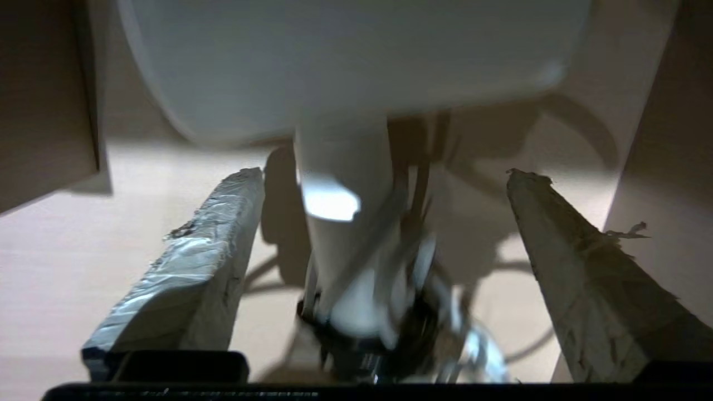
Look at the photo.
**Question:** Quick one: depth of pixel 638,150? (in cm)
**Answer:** 27.4 cm

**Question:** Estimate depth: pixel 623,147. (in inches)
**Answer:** 11.2 in

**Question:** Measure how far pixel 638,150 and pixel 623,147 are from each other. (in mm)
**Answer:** 11 mm

